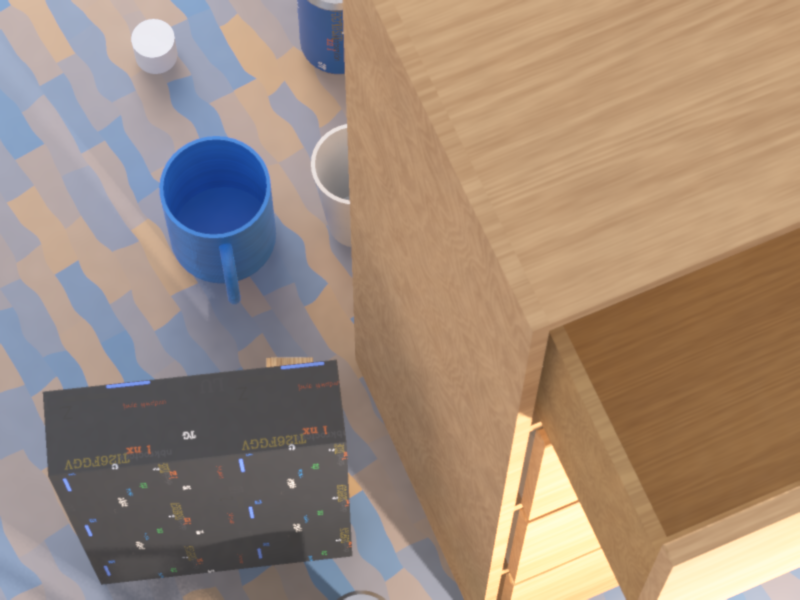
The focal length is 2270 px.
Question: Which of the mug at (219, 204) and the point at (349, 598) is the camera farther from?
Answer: the mug at (219, 204)

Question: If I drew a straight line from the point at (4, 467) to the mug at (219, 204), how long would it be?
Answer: about 0.28 meters

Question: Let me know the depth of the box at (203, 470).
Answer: about 1.51 meters

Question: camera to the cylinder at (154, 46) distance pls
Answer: about 1.89 meters

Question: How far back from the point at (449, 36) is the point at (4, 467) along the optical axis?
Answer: about 0.62 meters

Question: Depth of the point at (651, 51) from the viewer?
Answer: about 1.17 meters

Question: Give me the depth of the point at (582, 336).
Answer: about 1.29 meters

